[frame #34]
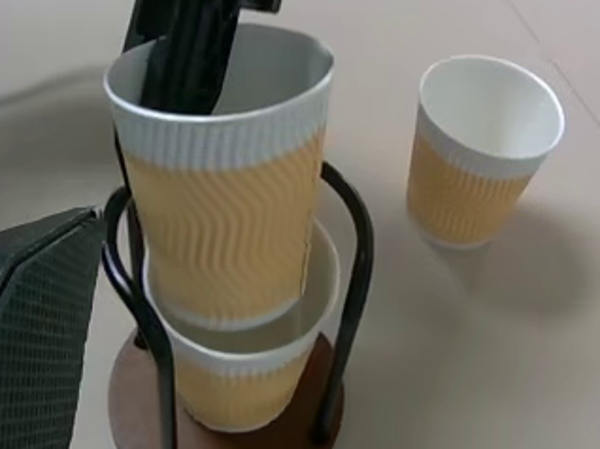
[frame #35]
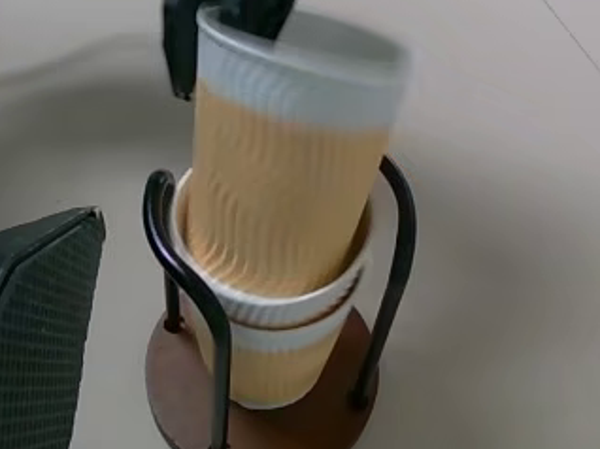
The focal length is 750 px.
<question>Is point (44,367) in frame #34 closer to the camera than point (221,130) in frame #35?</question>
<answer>yes</answer>
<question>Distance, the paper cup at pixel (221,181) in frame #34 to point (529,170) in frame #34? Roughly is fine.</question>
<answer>around 8 in</answer>
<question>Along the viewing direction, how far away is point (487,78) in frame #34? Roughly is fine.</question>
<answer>around 15 in</answer>
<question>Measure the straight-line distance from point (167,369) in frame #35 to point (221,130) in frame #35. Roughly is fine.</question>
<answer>around 6 in</answer>
